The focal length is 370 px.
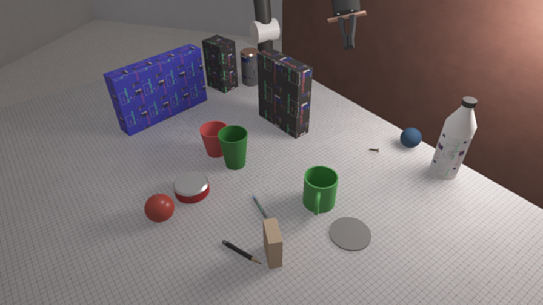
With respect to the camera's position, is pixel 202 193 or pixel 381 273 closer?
pixel 381 273

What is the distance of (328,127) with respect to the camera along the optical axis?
1.120 m

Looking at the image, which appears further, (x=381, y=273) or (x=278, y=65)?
(x=278, y=65)

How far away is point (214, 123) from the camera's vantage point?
1012 mm

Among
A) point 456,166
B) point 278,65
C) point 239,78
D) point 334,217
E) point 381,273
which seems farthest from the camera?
point 239,78

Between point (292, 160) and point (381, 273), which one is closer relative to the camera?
point (381, 273)

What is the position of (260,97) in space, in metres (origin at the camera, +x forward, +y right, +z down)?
(1.121, -0.032, -0.169)

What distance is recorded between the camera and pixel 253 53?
124.9 centimetres

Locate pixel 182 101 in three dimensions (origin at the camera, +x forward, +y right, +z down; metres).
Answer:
(1.175, -0.283, -0.161)

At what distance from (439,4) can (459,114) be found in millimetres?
460

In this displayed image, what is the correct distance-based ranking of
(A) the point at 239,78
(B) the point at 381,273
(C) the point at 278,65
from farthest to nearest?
1. (A) the point at 239,78
2. (C) the point at 278,65
3. (B) the point at 381,273

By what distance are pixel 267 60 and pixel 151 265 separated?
0.601 metres

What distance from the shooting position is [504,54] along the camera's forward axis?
3.352ft

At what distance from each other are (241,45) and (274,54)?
2.022 feet

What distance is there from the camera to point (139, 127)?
3.609ft

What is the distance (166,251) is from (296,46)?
49.34 inches

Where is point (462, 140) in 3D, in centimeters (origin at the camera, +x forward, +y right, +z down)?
(85.6, 44.4, -2.7)

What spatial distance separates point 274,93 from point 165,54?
346 millimetres

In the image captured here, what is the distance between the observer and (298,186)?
3.024 feet

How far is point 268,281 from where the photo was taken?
2.357 feet

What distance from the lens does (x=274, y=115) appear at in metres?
1.107

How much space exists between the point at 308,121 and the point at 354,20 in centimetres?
30.7

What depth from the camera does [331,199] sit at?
2.738ft
